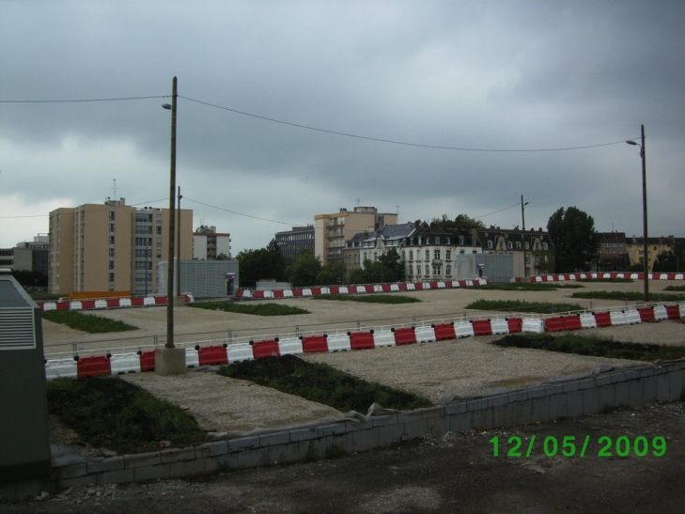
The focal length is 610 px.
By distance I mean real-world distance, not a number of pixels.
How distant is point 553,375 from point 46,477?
1250 cm

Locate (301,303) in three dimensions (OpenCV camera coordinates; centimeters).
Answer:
(-326, 364, 4850)

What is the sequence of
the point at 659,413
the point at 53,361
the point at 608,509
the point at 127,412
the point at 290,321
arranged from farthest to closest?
the point at 290,321, the point at 53,361, the point at 659,413, the point at 127,412, the point at 608,509

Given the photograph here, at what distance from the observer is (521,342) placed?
72.8ft

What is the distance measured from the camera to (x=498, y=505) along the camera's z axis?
812 cm

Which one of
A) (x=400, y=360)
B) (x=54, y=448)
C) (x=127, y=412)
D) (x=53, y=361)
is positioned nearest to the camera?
(x=54, y=448)

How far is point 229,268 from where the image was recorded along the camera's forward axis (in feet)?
185

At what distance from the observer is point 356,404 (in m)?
12.9

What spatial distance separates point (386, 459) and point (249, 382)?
262 inches

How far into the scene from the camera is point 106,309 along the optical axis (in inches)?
1862

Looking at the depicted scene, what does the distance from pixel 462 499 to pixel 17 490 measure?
19.8 ft

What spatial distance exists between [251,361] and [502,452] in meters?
9.82

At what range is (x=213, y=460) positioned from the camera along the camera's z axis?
31.7 feet

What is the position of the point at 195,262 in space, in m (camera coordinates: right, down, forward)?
(-13.15, 0.51, 55.11)

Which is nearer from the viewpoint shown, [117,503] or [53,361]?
[117,503]

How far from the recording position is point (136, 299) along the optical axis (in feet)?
163

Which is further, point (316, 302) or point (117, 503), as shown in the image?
point (316, 302)

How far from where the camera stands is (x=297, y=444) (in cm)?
1029

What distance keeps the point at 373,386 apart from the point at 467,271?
56351 mm

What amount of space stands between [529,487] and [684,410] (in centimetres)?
765

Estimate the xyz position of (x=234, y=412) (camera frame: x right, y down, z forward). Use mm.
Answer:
(-2222, 3209, 12638)

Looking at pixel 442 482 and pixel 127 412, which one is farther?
pixel 127 412

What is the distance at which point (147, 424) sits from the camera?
1089cm
